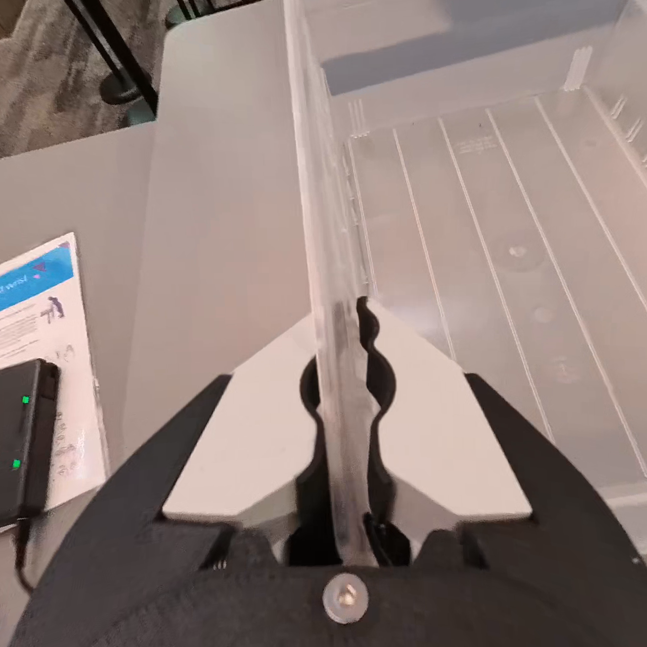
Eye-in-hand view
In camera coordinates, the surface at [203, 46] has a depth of three hundred ninety-one millimetres.
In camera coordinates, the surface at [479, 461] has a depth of sixty-nine millimetres.
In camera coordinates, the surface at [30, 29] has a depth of two thousand three hundred eighty-eight millimetres.
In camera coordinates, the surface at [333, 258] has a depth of one hundred forty millimetres.
